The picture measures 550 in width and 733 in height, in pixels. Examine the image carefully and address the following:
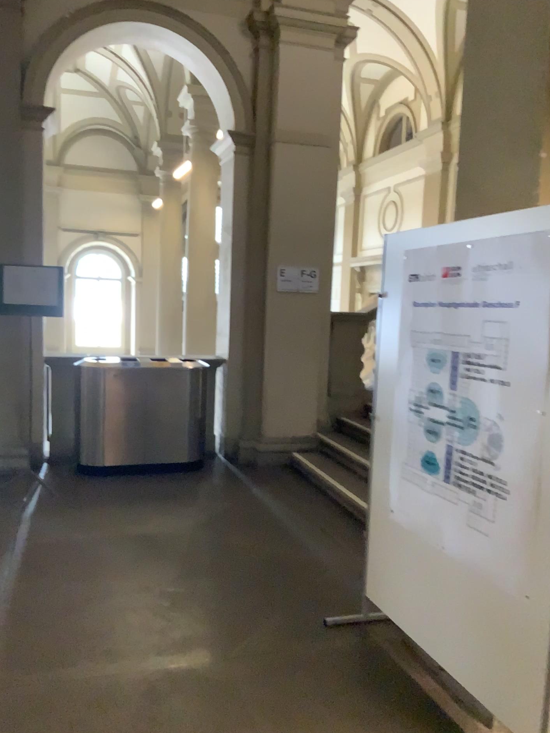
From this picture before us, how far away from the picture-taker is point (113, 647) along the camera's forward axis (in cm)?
284

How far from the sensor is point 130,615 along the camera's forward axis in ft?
10.3

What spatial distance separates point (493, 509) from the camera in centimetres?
224

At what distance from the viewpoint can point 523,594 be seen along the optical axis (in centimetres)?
211

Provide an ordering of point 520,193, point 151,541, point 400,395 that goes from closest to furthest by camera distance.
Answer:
1. point 520,193
2. point 400,395
3. point 151,541

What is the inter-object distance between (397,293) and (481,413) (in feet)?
2.52

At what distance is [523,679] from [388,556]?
0.95 metres

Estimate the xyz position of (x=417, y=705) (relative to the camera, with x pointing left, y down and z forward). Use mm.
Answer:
(-572, 1360, 2512)

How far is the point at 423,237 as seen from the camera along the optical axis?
2.68 metres

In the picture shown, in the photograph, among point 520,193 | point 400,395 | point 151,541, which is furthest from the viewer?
point 151,541

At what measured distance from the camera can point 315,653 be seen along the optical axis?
9.36 ft

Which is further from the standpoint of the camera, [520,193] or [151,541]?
[151,541]

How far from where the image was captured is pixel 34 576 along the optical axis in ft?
11.5

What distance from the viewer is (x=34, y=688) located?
99.6 inches

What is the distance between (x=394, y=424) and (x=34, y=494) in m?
3.11

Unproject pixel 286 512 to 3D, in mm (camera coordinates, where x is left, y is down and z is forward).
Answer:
(-84, 1100, 4718)

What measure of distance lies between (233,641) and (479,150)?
8.01 feet

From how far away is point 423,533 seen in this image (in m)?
2.68

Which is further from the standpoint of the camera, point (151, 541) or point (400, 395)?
point (151, 541)

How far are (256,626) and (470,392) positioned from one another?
5.21 feet

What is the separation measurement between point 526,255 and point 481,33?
1.15 meters

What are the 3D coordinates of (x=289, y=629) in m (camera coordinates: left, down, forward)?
(-0.07, 1.28, 3.04)
